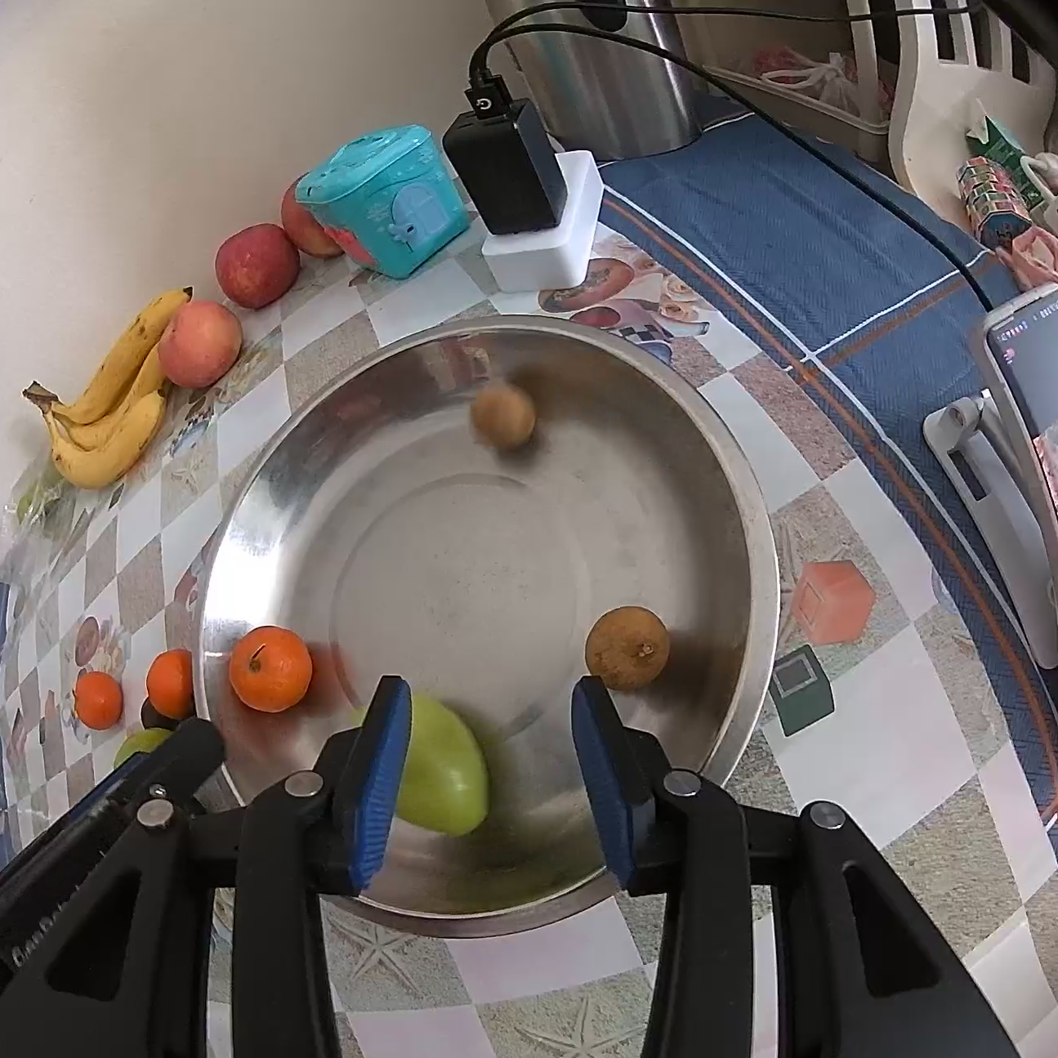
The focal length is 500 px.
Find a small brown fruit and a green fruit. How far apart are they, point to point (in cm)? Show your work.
Small brown fruit: pixel (627, 647), depth: about 14.1 cm
Green fruit: pixel (446, 779), depth: about 14.7 cm
Gap across the image: about 6.9 cm
Depth gap = 14.7 - 14.1 = 0.6 cm
Total distance = sqrt(gap across the image^2 + depth gap^2) = sqrt(6.9^2 + 0.6^2) = 6.9 cm
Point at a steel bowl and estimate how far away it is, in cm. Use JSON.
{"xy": [432, 558], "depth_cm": 20.6}
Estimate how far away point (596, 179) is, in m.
0.242
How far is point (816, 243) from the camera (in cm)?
18.2
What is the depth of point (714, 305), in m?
0.193
